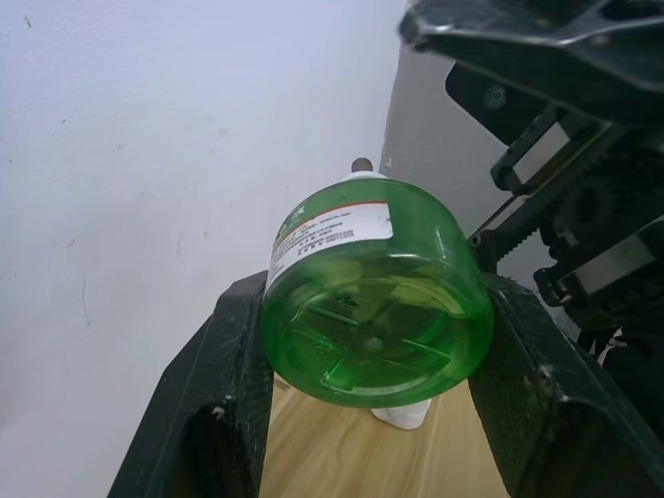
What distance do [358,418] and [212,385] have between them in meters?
0.376

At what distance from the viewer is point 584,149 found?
0.330ft

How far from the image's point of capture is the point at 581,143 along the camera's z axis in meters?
0.101

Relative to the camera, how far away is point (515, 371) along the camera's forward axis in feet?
0.218

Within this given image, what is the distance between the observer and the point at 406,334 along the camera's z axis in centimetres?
7.6

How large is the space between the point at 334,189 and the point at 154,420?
0.171 feet

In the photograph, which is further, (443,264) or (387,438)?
(387,438)

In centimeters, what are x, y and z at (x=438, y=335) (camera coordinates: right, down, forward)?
(2.0, 1.6, 7.5)

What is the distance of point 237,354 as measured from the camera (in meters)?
0.065

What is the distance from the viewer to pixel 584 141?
10.0 centimetres

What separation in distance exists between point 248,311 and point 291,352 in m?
0.012

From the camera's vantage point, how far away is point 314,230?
7.5 cm

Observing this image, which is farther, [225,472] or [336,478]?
[336,478]

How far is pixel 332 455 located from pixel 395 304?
0.341 metres

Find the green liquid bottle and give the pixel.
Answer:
(376,296)

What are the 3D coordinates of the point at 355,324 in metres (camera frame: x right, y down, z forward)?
(0.004, 0.014, 0.076)

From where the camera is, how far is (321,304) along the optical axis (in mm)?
73

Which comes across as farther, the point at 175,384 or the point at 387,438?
the point at 387,438
